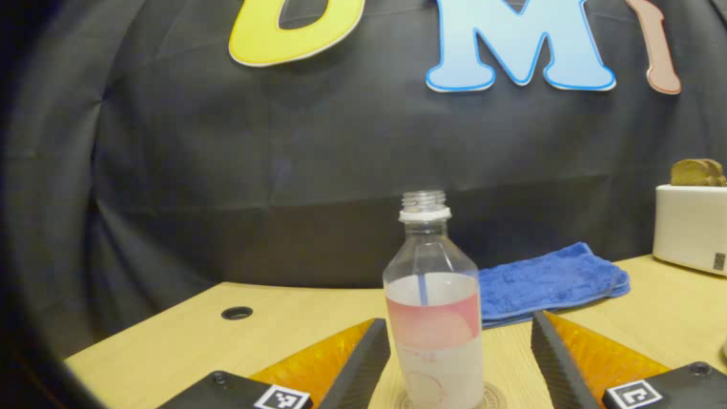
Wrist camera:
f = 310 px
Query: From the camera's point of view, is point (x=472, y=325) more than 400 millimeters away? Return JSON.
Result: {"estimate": false}
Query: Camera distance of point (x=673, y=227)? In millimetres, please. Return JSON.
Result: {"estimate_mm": 341}
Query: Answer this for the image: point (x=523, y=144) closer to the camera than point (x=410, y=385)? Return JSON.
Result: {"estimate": false}
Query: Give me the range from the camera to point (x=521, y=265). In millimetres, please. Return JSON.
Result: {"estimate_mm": 485}
